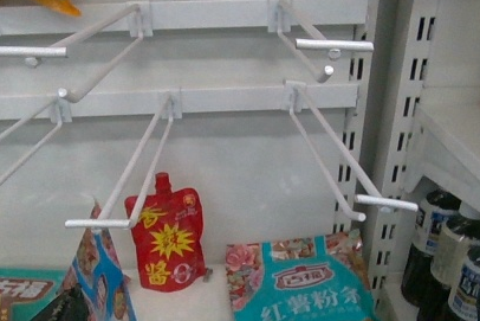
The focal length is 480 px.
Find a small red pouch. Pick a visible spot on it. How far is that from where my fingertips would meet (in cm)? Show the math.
Where the fingertips would meet: pixel (277, 309), depth ~ 10.0 cm
Small red pouch: pixel (167, 233), depth ~ 63.4 cm
Ahead = object depth - fingertip depth = 63.4 - 10.0 = 53.4 cm
Right of the fingertips ~ -9.9 cm
Down from the fingertips ~ 2.0 cm
Straight-line distance = sqrt(ahead**2 + right**2 + down**2) = sqrt(53.4**2 + (-9.9)**2 + 2.0**2) = 54.3 cm
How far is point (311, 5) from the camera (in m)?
0.52
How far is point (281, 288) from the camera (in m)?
0.62
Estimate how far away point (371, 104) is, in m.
0.64
